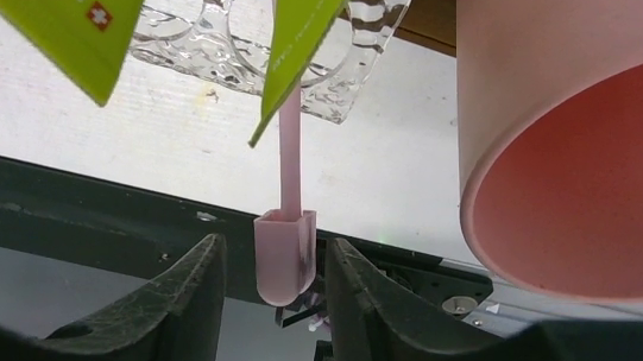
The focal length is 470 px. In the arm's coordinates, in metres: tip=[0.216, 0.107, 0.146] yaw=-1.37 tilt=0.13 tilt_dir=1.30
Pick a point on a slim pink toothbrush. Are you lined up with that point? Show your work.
Slim pink toothbrush: pixel (291, 147)
Spot straight below the gripper: (309, 26)
Error right in the image ≈ 0.004 m
Error up in the image ≈ 0.029 m (as if seen from straight overhead; perspective puts the point's pixel below the landing spot)
Image right, in the arm's axes = (cos(yaw), sin(yaw)) = (cos(-1.37), sin(-1.37)) = (0.199, -0.980)
Image up, in the arm's axes = (-sin(yaw), cos(yaw)) = (0.980, 0.199)
Move = error right × image right + error up × image up = 0.004 × (0.199, -0.980) + 0.029 × (0.980, 0.199) = (0.029, 0.002) m
Goal = tip + move = (0.216, 0.107) + (0.029, 0.002) = (0.245, 0.109) m
Length of the move = √(0.029² + 0.002²) = 0.029 m
Lined up (within 0.02 m)? 0.029 ≥ 0.02, so no
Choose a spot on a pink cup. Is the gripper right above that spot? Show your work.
Pink cup: pixel (559, 119)
Spot straight below the gripper: (309, 26)
Error right in the image ≈ 0.100 m
Error up in the image ≈ 0.013 m (as if seen from straight overhead; perspective puts the point's pixel below the landing spot)
Image right, in the arm's axes = (cos(yaw), sin(yaw)) = (cos(-1.37), sin(-1.37)) = (0.199, -0.980)
Image up, in the arm's axes = (-sin(yaw), cos(yaw)) = (0.980, 0.199)
Move = error right × image right + error up × image up = 0.100 × (0.199, -0.980) + 0.013 × (0.980, 0.199) = (0.033, -0.095) m
Goal = tip + move = (0.216, 0.107) + (0.033, -0.095) = (0.249, 0.012) m
Length of the move = √(0.033² + (-0.095)²) = 0.101 m
Lined up (within 0.02 m)? 0.101 ≥ 0.02, so no
